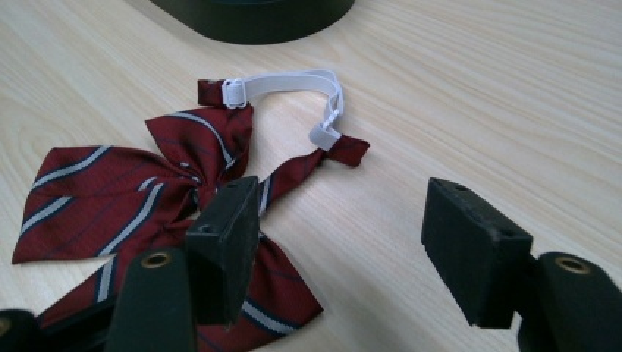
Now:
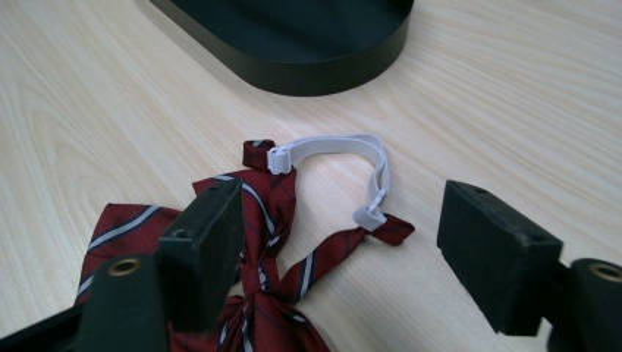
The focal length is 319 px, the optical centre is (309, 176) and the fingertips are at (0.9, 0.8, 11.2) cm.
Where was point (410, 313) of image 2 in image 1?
[369, 224]
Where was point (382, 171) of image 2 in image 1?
[337, 98]
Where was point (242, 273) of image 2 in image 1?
[198, 196]
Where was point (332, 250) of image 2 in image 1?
[289, 172]
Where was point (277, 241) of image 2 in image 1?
[234, 163]
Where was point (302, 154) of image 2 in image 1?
[258, 91]
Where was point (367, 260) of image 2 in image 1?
[325, 181]
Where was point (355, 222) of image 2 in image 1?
[311, 142]
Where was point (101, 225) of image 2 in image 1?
[46, 166]
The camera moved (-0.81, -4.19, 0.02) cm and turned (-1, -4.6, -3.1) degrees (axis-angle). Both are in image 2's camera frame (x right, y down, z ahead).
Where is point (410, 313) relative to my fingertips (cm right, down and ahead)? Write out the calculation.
Same point in image 1: (369, 224)
Lens distortion: small
Without the rotation = (369, 224) rotated by (1, 4.6, 3.1) degrees = (393, 223)
Parallax in y = 223 - 313 = -90 px
Pixels from centre = 223 - 176 = 47 px
Depth = (focal length * move down - pixels from centre * move ahead) / parallax = (319 * (-4.19) - 47 * 0.02) / (-90) = (-1336.61 - 0.94) / (-90) = -1337.55 / (-90) = 14.9 cm
Right of the camera = (x - centre x) * depth / focal length = (410 - 309) * 14.9 / 319 = 4.7 cm
Down from the camera = (y - centre y) * depth / focal length = (313 - 176) * 14.9 / 319 = 6.4 cm
Offset = (right, down, depth) - fingertips = (4.7, 6.4, 14.9) - (0.9, 0.8, 11.2) = (3.8, 5.6, 3.7) cm
If I closed now, would that point be between the fingertips? no
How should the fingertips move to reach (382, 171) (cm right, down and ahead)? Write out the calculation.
Same point in image 1: (337, 98)
Lens distortion: small
Without the rotation = (337, 98) rotated by (1, 4.6, 3.1) degrees = (368, 94)
Parallax in y = 94 - 171 = -77 px
Pixels from centre = 94 - 176 = -82 px
Depth = (focal length * move down - pixels from centre * move ahead) / parallax = (319 * (-4.19) - (-82) * 0.02) / (-77) = (-1336.61 - (-1.64)) / (-77) = -1334.97 / (-77) = 17.3 cm
Right of the camera = (x - centre x) * depth / focal length = (382 - 309) * 17.3 / 319 = 4.0 cm
Down from the camera = (y - centre y) * depth / focal length = (171 - 176) * 17.3 / 319 = -0.3 cm
Offset = (right, down, depth) - fingertips = (4.0, -0.3, 17.3) - (0.9, 0.8, 11.2) = (3.1, -1.1, 6.1) cm
If I closed now, would that point be between the fingertips? no
